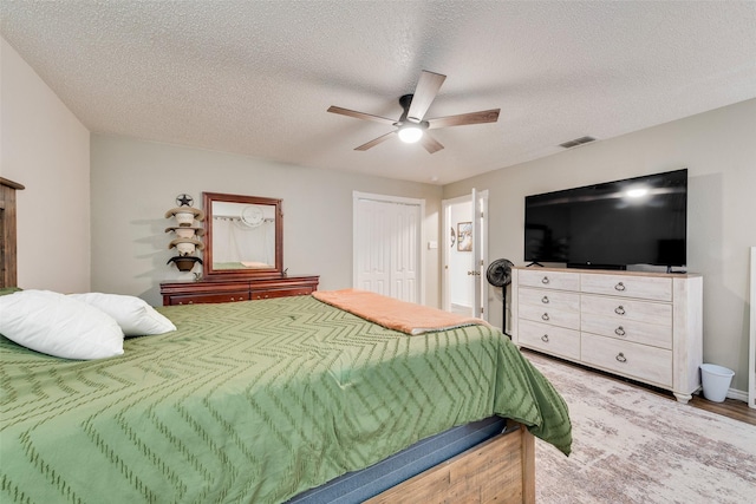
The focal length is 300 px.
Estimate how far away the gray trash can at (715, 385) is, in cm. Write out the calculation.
Opposite edges: (717, 364), (717, 402)
True size ≈ 30.0 cm
Size in pixels = 402 − 364 = 38 px
Distance = focal length × true size ÷ size in pixels = 300 × 30.0 ÷ 38 = 236.8 cm
